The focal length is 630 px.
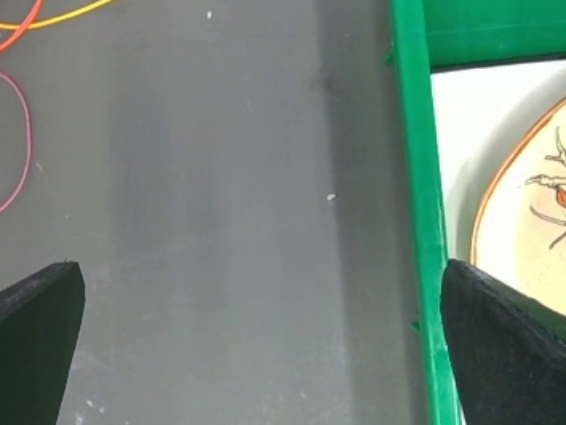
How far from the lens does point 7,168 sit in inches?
11.88

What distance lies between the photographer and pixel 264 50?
0.988ft

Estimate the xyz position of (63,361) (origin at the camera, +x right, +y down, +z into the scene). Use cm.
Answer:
(-4.8, 3.3, 13.6)

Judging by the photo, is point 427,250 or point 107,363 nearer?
point 427,250

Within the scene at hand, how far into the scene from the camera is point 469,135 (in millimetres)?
278

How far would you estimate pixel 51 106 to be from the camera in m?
0.301

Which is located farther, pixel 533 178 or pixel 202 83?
pixel 202 83

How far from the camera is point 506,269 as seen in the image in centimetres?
27.7

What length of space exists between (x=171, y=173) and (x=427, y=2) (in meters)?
0.148

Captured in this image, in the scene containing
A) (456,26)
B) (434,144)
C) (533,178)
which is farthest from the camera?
(456,26)

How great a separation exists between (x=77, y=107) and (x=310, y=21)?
0.122 meters

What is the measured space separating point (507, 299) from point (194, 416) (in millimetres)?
226

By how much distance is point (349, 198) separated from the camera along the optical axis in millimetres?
304

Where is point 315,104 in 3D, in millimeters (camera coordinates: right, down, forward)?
(16, -52, 302)

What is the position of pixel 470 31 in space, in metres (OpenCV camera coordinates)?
(0.089, -0.087, 0.300)

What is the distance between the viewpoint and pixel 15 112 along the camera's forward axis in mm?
301

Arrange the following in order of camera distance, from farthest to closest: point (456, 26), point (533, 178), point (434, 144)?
point (456, 26) > point (533, 178) > point (434, 144)

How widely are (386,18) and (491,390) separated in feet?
0.731

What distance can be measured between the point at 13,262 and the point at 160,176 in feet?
0.280

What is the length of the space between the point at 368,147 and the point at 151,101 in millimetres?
108

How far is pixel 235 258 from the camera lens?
0.305 meters

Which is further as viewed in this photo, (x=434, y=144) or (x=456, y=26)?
(x=456, y=26)

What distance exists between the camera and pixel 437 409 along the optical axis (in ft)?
0.813
